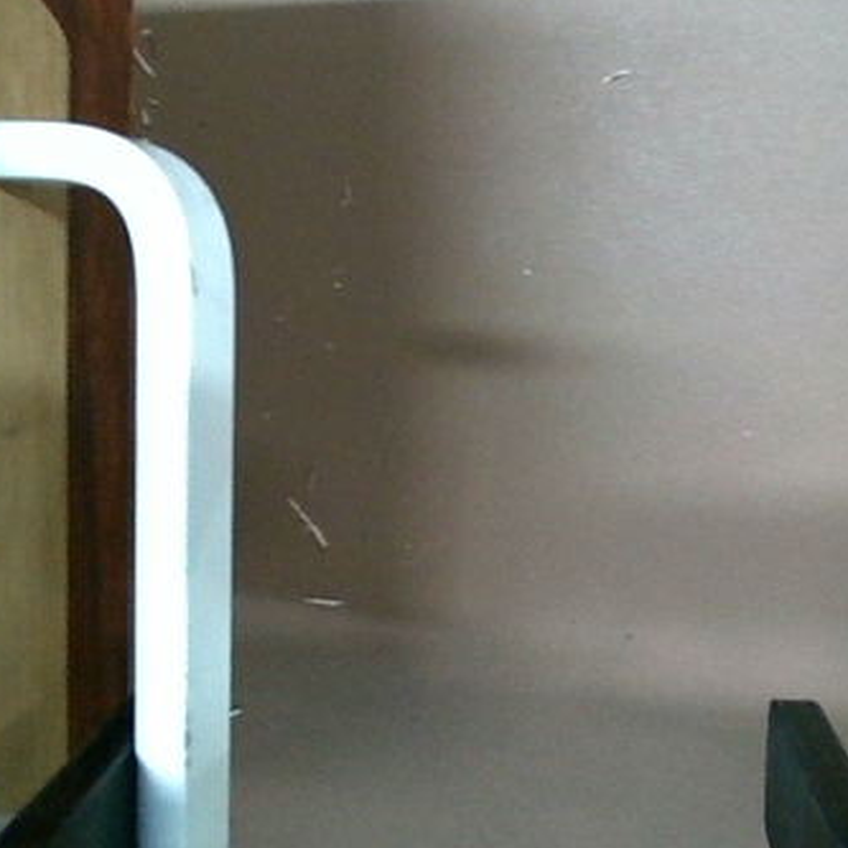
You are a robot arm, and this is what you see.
Q: Tell me whether the white handle at column 179, row 515 is above or below the gripper axis in the wrist view, and how far. Use centimetres.
A: 4.6 cm up
Q: Please report the left/right offset of the white handle at column 179, row 515 from the gripper. Use centimetres.
A: 3.4 cm left
Q: Report the depth value at the white handle at column 179, row 515. Use centimetres.
A: approx. 12.0 cm
